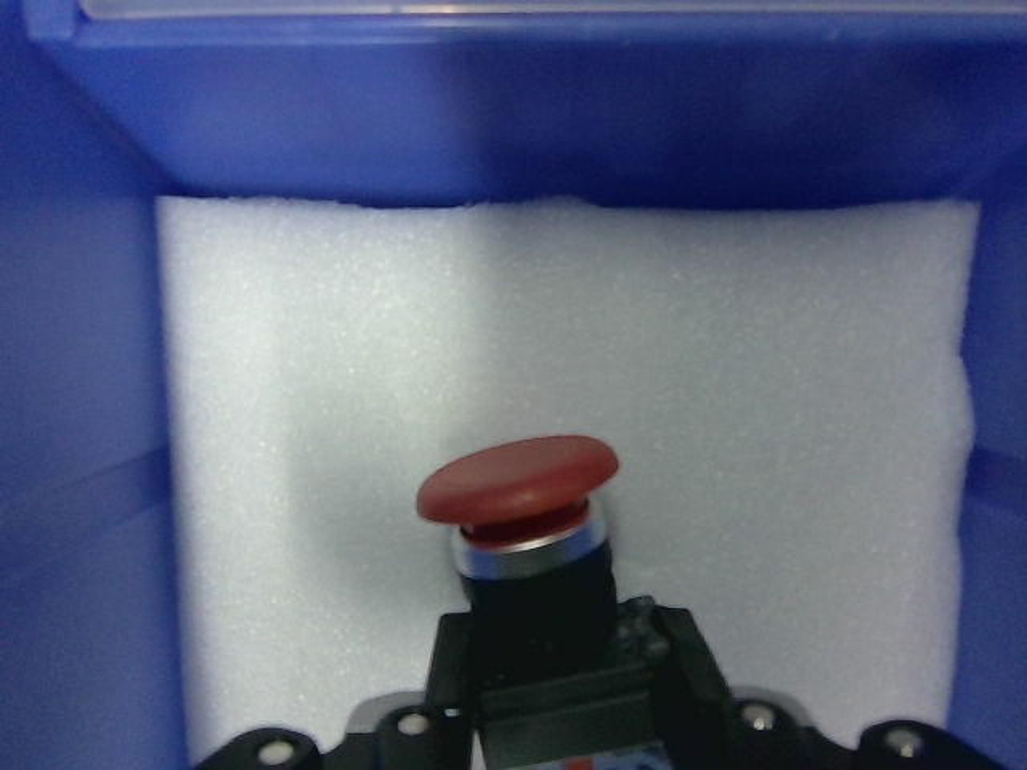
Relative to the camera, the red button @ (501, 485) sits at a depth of 138 mm.
